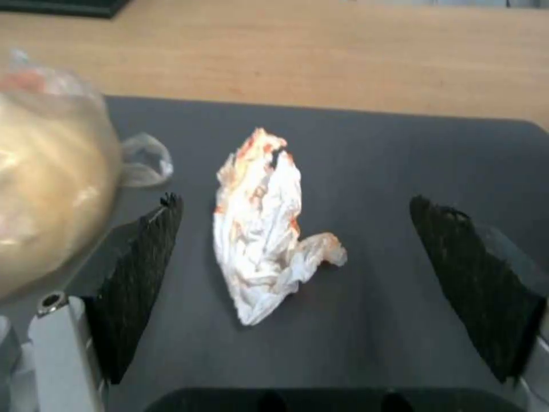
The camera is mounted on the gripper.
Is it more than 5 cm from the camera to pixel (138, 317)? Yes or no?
yes
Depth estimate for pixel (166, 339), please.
12.6 cm
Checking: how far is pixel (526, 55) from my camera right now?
32.9 cm
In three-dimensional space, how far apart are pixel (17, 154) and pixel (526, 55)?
47.3 cm
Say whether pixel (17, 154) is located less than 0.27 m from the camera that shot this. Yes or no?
yes
